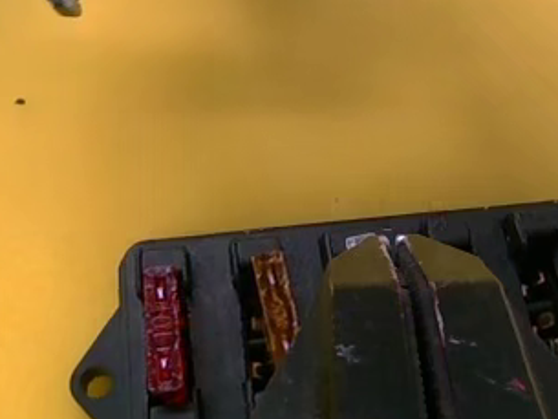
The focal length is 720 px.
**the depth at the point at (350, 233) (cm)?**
12 cm from the camera.

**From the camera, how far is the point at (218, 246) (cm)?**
Roughly 12 cm from the viewpoint.

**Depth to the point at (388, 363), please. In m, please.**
That's 0.06 m.

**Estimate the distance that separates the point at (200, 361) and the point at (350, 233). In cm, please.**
approx 3 cm

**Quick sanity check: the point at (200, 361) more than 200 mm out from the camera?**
No

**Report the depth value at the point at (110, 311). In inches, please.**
5 in, roughly.

